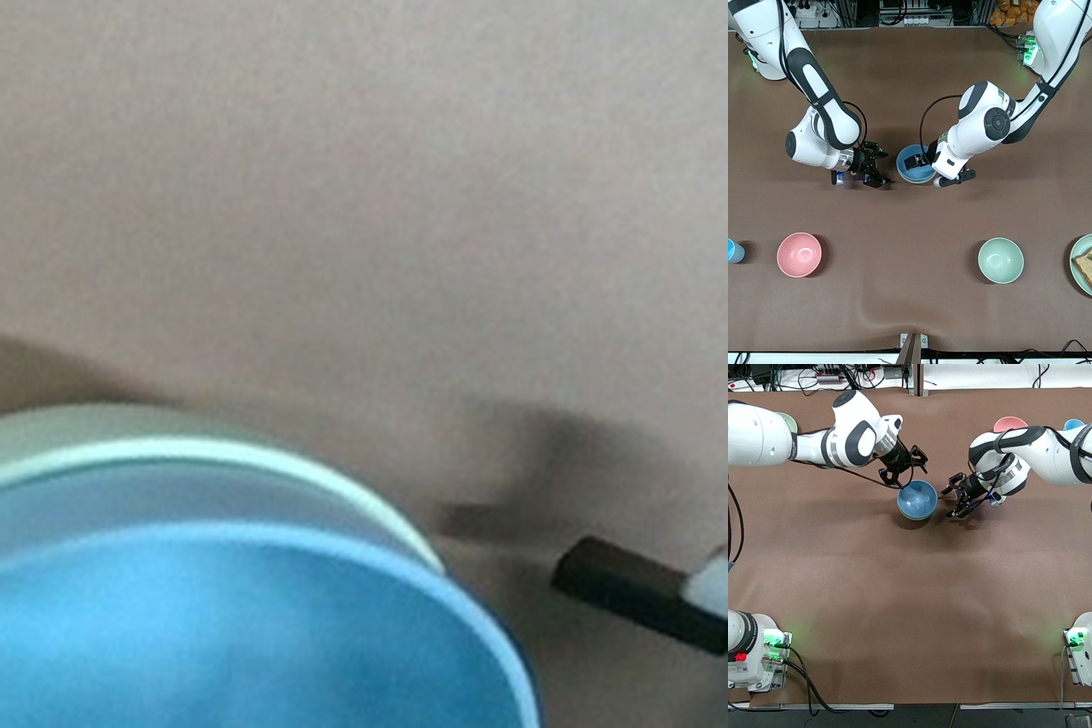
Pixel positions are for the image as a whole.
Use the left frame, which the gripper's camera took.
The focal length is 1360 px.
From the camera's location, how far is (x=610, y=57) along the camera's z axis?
269mm

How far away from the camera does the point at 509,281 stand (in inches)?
10.92

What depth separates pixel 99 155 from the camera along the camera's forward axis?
9.36 inches

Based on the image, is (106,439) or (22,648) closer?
(106,439)

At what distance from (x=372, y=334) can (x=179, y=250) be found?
43mm

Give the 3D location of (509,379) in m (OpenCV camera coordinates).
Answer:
(0.031, 0.004, 0.285)

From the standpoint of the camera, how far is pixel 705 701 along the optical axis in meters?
0.342

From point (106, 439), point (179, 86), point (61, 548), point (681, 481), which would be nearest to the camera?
point (61, 548)

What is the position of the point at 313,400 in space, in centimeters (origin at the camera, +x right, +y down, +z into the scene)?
(-1.0, 0.8, 27.0)

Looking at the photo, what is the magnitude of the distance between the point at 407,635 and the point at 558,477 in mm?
72

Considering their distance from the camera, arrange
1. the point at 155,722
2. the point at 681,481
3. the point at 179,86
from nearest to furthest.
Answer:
the point at 179,86, the point at 155,722, the point at 681,481

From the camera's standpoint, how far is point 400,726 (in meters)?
0.249

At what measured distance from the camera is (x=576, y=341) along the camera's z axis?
288 millimetres

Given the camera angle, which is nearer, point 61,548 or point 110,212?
point 61,548

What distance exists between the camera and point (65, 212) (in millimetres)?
239

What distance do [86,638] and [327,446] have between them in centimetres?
6.1

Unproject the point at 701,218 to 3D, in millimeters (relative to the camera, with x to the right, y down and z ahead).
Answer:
(72, -31, 290)

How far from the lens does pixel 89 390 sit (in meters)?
0.251

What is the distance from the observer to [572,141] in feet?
0.893

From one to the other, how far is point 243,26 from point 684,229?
0.347ft

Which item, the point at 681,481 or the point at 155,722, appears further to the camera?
the point at 681,481

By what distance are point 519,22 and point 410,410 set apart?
79mm

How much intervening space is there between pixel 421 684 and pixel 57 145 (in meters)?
0.114
